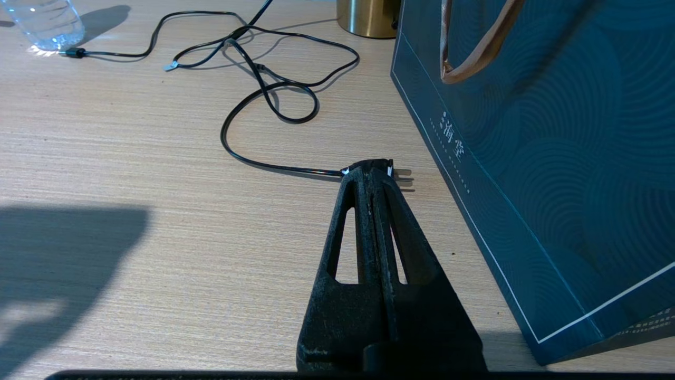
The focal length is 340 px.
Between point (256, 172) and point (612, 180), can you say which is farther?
point (256, 172)

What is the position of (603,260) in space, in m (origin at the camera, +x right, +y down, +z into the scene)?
(0.119, 0.031, 0.151)

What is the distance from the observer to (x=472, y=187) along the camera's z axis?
0.822 feet

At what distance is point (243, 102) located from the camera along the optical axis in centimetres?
36.2

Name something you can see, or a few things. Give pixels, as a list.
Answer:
- small black plug (388, 169)

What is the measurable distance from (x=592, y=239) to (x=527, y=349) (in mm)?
93

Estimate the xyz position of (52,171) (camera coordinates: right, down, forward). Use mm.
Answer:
(-255, -18, 298)

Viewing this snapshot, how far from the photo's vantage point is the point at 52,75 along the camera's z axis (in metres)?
0.396

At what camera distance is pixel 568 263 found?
171mm

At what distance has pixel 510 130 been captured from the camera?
0.201m

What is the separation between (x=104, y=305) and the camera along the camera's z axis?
22.1 cm

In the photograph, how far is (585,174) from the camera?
15.4 centimetres

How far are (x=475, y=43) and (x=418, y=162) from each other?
0.116 meters

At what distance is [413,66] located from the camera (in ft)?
1.064

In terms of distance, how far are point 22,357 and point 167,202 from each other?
12.7 centimetres

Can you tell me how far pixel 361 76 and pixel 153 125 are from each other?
0.751 feet

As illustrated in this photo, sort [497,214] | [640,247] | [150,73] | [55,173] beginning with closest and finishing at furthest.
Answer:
1. [640,247]
2. [497,214]
3. [55,173]
4. [150,73]

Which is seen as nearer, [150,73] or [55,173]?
[55,173]
